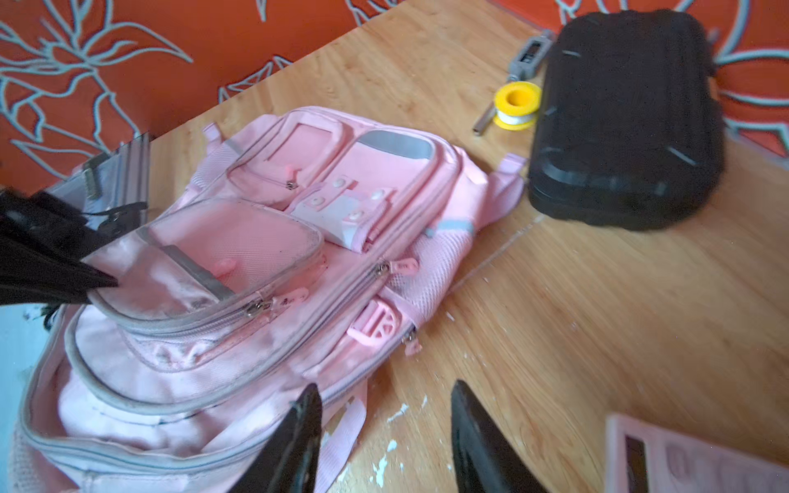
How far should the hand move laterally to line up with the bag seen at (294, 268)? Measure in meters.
0.067 meters left
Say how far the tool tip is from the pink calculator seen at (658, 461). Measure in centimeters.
22.6 centimeters
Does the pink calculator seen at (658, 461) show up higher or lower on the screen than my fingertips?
lower
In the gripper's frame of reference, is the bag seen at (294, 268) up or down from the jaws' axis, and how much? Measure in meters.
0.026 meters down
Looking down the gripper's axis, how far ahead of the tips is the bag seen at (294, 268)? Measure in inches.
4.6 inches
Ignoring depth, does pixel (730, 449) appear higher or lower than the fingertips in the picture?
lower
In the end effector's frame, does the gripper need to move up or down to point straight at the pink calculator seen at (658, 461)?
down
